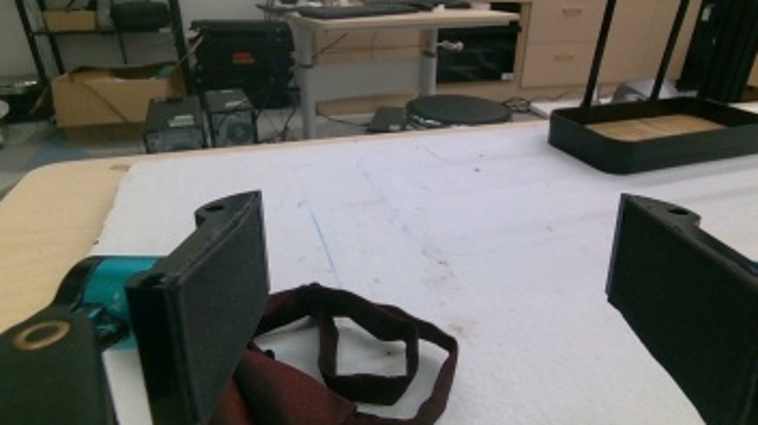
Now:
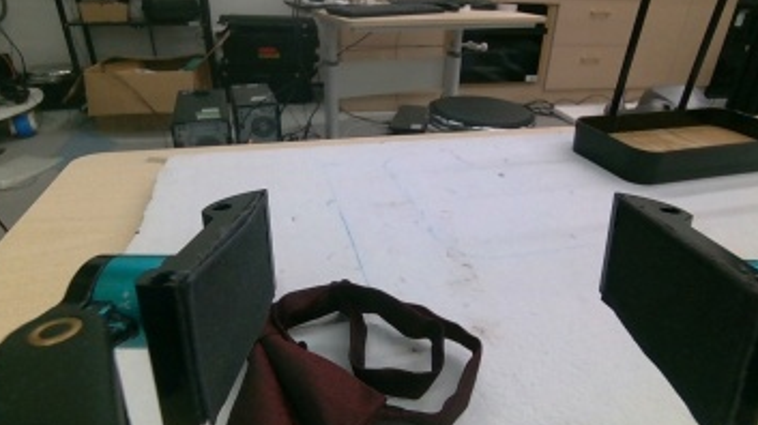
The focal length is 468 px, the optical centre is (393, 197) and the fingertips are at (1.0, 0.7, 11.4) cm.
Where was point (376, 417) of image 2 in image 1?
out of view
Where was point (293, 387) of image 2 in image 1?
[256, 399]
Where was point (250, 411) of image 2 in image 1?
out of view
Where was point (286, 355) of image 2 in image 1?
[250, 365]
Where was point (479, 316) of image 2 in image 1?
[456, 314]
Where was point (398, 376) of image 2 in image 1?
[370, 382]
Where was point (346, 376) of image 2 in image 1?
[314, 385]
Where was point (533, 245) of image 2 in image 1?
[510, 240]
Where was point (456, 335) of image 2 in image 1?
[431, 336]
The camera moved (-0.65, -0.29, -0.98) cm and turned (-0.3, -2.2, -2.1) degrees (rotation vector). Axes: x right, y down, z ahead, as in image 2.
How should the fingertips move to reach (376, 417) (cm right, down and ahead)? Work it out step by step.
Match in image 1: out of view, so can't triangulate
Estimated depth ~ 17.4 cm
Right of the camera = (x - centre x) * depth / focal length = (376 - 393) * 17.4 / 468 = -0.6 cm
Down from the camera = (y - centre y) * depth / focal length = (417 - 197) * 17.4 / 468 = 8.2 cm
From the fingertips = (right, down, depth) - fingertips = (-0.6, 8.2, 17.4) - (1.0, 0.7, 11.4) = (-1.6, 7.5, 6.0) cm
Would closing now pinch that exact spot? no
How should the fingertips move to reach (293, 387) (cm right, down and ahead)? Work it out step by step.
Match in image 1: (256, 399)
Lens distortion: small
Without the rotation = (256, 399) rotated by (0.3, 2.2, 2.1) degrees = (268, 389)
Parallax in x = 268 - 293 = -25 px
Pixels from centre = 268 - 393 = -125 px
Depth = (focal length * move right - pixels from centre * move ahead) / parallax = (468 * (-0.65) - (-125) * (-0.98)) / (-25) = (-304.2 - 122.5) / (-25) = -426.7 / (-25) = 17.1 cm
Right of the camera = (x - centre x) * depth / focal length = (293 - 393) * 17.1 / 468 = -3.7 cm
Down from the camera = (y - centre y) * depth / focal length = (387 - 197) * 17.1 / 468 = 6.9 cm
From the fingertips = (right, down, depth) - fingertips = (-3.7, 6.9, 17.1) - (1.0, 0.7, 11.4) = (-4.7, 6.2, 5.7) cm
Would closing now pinch that exact spot? no
